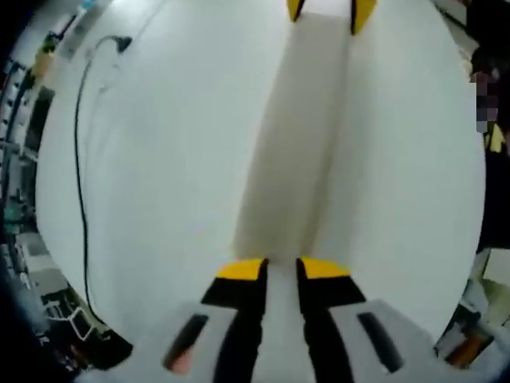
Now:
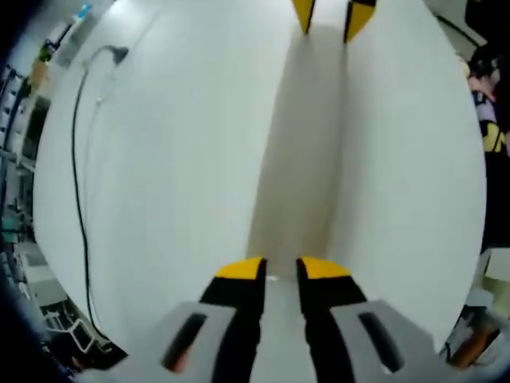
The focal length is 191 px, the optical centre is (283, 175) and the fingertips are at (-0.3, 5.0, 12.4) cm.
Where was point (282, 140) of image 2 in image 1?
[272, 134]
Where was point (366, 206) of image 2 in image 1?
[362, 202]
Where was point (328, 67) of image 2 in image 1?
[327, 63]
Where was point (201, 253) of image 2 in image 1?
[194, 248]
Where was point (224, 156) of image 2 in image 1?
[217, 150]
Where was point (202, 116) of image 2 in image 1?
[198, 109]
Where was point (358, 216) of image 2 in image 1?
[353, 213]
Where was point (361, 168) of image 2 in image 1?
[357, 164]
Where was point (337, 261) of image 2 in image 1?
[335, 260]
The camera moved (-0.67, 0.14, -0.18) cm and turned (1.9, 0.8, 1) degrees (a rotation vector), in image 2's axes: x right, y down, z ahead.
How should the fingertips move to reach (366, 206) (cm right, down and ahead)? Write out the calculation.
Match in image 1: (362, 202)
Lens distortion: small
Corrected for the turn = (362, 202) rotated by (-1.9, -0.8, -1) degrees = (360, 207)
Disparity in x = 360 − 366 = -6 px, too small to triangulate
Estimated depth ≈ 15.0 cm
Right of the camera ≈ 7.1 cm
Down from the camera ≈ 2.6 cm
From the fingertips = (right, down, depth) − fingertips = (7.1, 2.6, 15.0) − (-0.3, 5.0, 12.4) = (7.4, -2.4, 2.6) cm
Between the fingers? no
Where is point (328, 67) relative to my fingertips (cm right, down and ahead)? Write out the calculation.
Match in image 1: (327, 63)
Lens distortion: too large to triangulate
Estimated depth ≈ 14.6 cm
Right of the camera ≈ 4.0 cm
Down from the camera ≈ -9.5 cm
From the fingertips = (right, down, depth) − fingertips = (4.0, -9.5, 14.6) − (-0.3, 5.0, 12.4) = (4.3, -14.5, 2.2) cm
Between the fingers? no
